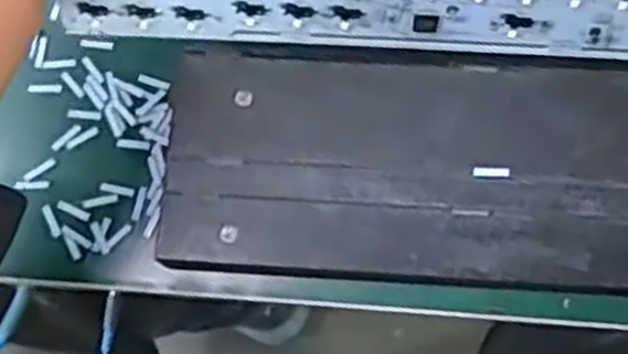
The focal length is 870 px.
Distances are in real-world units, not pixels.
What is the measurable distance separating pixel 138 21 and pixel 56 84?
0.063 metres

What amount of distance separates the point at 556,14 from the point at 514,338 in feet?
1.020

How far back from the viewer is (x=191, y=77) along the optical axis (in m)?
0.376

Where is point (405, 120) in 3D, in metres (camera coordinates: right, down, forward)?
(0.039, -0.024, 0.368)

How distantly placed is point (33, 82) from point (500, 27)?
0.674ft

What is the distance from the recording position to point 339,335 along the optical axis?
1.059 metres

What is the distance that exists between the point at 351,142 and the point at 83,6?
0.122m

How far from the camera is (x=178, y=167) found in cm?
36.5

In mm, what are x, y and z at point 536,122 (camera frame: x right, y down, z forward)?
(95, -23, 364)

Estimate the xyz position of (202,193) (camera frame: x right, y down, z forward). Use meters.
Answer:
(-0.045, 0.006, 0.362)

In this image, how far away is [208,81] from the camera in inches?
14.73

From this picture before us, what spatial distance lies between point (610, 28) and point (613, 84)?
0.036 m

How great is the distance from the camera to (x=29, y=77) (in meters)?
0.389

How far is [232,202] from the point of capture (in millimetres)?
361

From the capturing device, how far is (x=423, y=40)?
35.1 centimetres

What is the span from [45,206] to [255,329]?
67.7cm

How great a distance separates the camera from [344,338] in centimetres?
105.8

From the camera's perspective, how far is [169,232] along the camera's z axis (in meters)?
0.361
